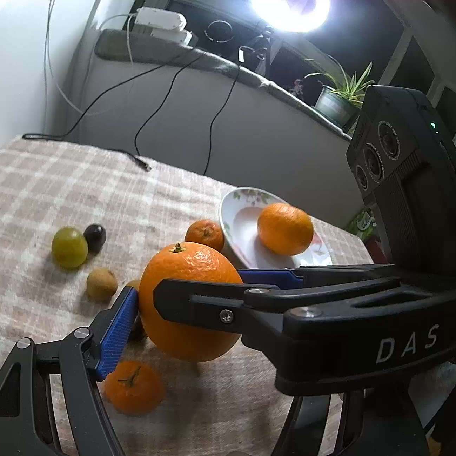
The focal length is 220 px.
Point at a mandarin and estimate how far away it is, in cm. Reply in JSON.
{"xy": [205, 234], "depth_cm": 20.7}
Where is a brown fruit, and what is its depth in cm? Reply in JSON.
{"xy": [101, 284], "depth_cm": 14.7}
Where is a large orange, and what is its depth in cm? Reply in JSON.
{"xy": [190, 263], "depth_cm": 10.6}
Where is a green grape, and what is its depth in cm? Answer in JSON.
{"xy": [69, 247], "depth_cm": 15.0}
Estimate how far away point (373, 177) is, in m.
0.091
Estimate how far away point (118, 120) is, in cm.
48.1
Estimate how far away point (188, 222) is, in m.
0.255
